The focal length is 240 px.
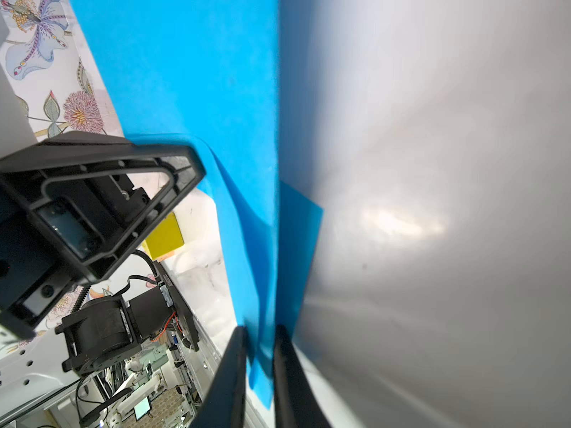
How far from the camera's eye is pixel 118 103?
0.09 m

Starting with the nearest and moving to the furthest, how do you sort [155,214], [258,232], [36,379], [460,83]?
[460,83] → [258,232] → [155,214] → [36,379]

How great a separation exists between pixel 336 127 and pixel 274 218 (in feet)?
0.09

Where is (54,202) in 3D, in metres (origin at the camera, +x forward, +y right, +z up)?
(0.094, -0.103, 0.005)

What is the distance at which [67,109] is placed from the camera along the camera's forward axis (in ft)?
1.57

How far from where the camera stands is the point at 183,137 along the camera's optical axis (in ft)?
0.27

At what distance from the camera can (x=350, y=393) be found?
3.27 inches

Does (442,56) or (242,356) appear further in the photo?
(242,356)

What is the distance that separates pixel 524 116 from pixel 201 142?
7.2cm

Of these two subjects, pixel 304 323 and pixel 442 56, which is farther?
pixel 304 323

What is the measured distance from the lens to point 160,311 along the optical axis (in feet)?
1.20

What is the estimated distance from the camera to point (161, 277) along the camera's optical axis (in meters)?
0.42

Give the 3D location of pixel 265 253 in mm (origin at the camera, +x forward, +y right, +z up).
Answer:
(74, -7, -11)

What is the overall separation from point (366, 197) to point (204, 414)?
0.198 ft

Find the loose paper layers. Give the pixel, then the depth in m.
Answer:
(200,93), 0.062 m

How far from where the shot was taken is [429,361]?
5.5cm

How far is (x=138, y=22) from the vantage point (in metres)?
0.06
